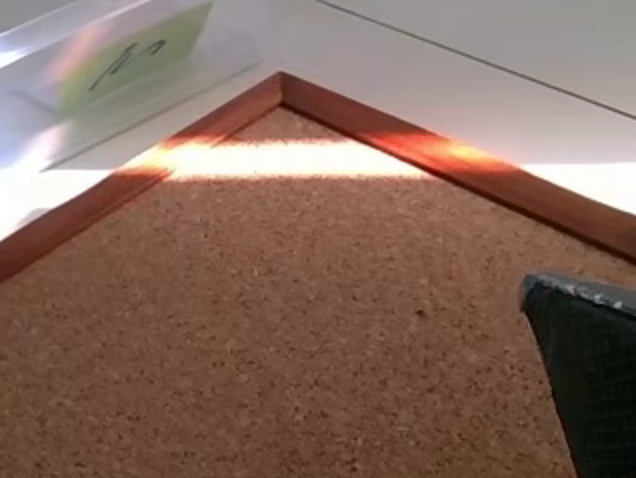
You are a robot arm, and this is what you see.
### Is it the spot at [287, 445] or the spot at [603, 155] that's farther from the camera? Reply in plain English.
The spot at [603, 155], it's more distant.

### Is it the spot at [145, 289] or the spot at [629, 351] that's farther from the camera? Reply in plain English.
The spot at [145, 289], it's more distant.

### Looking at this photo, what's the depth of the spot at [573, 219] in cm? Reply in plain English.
26.8 cm, roughly.

